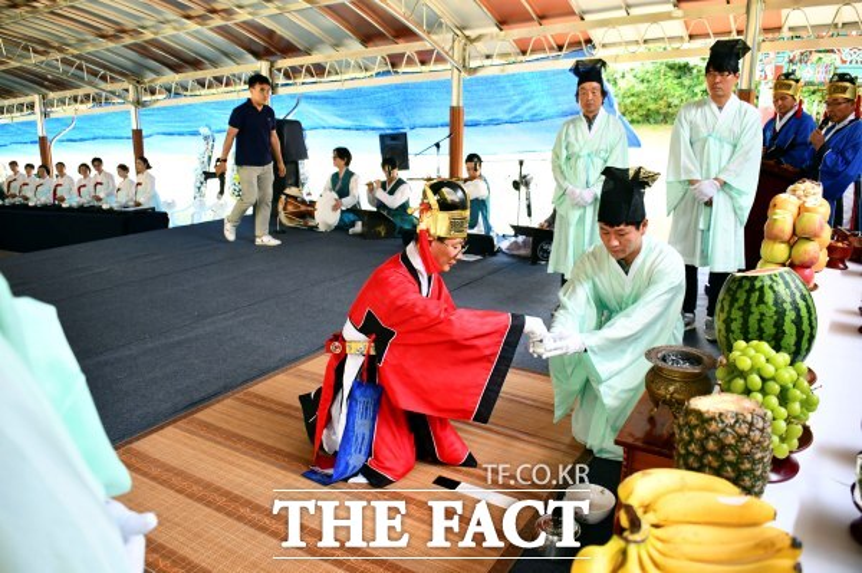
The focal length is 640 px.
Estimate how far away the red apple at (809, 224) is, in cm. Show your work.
Opposite edges: (794, 225), (824, 225)
Real size ~ 10.5 cm
Apparent size = 824 - 794 = 30 px
Depth = focal length * real size / apparent size = 640 * 10.5 / 30 = 224.0 cm
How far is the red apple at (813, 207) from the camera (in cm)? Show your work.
Opposite edges: (799, 205), (830, 214)
Real size ~ 11.9 cm
Apparent size = sqrt((830 - 799)**2 + (214 - 205)**2) = 32 px
Depth = focal length * real size / apparent size = 640 * 11.9 / 32 = 238.0 cm
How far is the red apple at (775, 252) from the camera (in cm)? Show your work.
Opposite edges: (760, 252), (790, 252)
Real size ~ 10.9 cm
Apparent size = 790 - 760 = 30 px
Depth = focal length * real size / apparent size = 640 * 10.9 / 30 = 232.5 cm
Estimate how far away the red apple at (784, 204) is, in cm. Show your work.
Opposite edges: (769, 204), (800, 204)
Real size ~ 11.5 cm
Apparent size = 800 - 769 = 31 px
Depth = focal length * real size / apparent size = 640 * 11.5 / 31 = 237.4 cm
